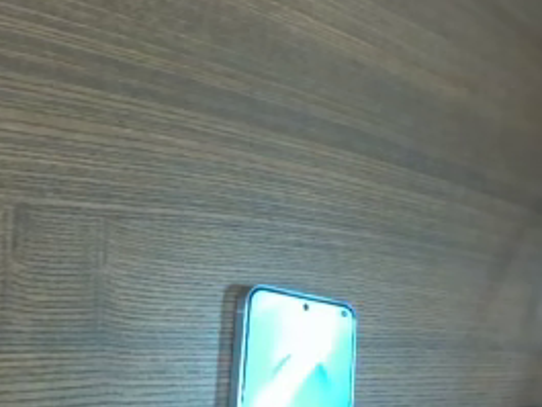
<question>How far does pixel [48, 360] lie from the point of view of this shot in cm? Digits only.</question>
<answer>22</answer>
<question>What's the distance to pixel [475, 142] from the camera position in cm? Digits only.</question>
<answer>45</answer>
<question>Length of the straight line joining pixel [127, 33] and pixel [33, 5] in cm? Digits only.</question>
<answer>4</answer>
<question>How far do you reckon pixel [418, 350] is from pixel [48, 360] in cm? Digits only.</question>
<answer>22</answer>
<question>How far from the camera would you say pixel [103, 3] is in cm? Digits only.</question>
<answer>26</answer>
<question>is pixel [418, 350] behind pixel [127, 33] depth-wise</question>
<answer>yes</answer>
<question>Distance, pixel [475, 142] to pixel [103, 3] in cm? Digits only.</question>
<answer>27</answer>
